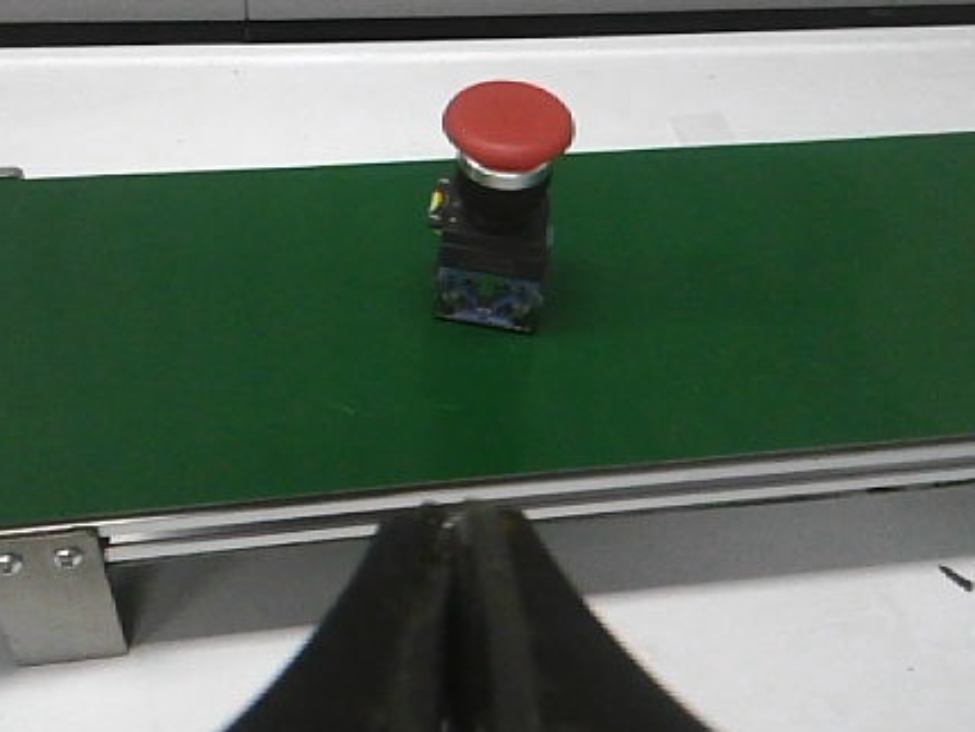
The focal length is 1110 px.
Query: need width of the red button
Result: approximately 3.7 cm
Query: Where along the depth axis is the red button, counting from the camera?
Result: approximately 32.5 cm
